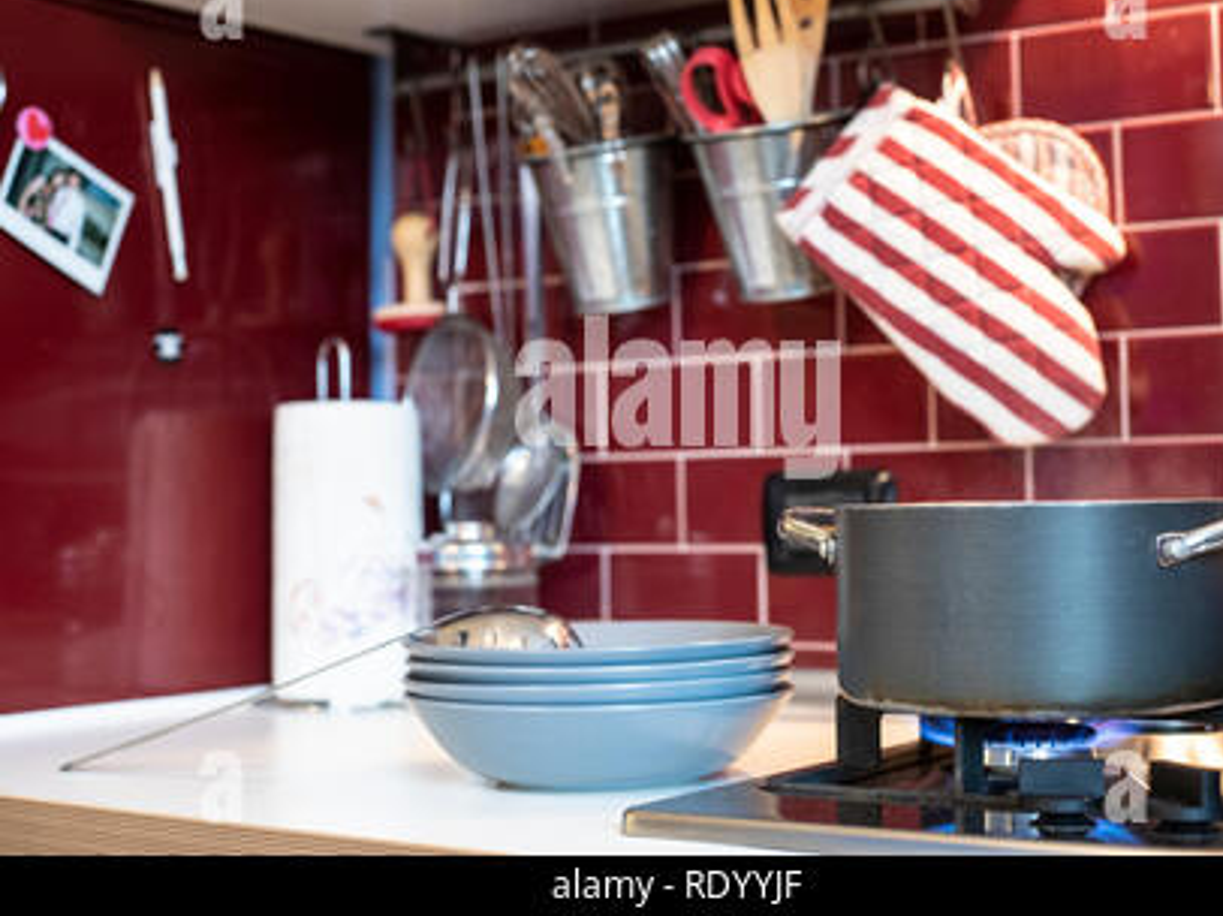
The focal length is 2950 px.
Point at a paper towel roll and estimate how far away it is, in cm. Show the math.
Location: (344, 543)
Edges: (338, 703), (350, 402)
Size in pixels = sqrt((350 - 338)**2 + (703 - 402)**2) = 301 px
True size ~ 22.8 cm
Depth = focal length * true size / size in pixels = 2950 * 22.8 / 301 = 223.5 cm
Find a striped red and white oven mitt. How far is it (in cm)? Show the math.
Location: (962, 263)
Edges: (844, 131), (1091, 417)
Size in pixels = sqrt((1091 - 844)**2 + (417 - 131)**2) = 378 px
True size ~ 26.4 cm
Depth = focal length * true size / size in pixels = 2950 * 26.4 / 378 = 206.0 cm
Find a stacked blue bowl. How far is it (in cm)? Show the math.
Location: (603, 703)
Edges: (420, 715), (790, 688)
Size in pixels = sqrt((790 - 420)**2 + (715 - 688)**2) = 371 px
True size ~ 21.4 cm
Depth = focal length * true size / size in pixels = 2950 * 21.4 / 371 = 170.2 cm
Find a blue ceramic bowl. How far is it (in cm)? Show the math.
Location: (603, 670)
Edges: (411, 676), (793, 658)
Size in pixels = sqrt((793 - 411)**2 + (676 - 658)**2) = 382 px
True size ~ 22.3 cm
Depth = focal length * true size / size in pixels = 2950 * 22.3 / 382 = 172.2 cm
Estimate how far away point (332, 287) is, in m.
2.44
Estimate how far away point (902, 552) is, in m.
1.64
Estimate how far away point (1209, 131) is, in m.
2.09
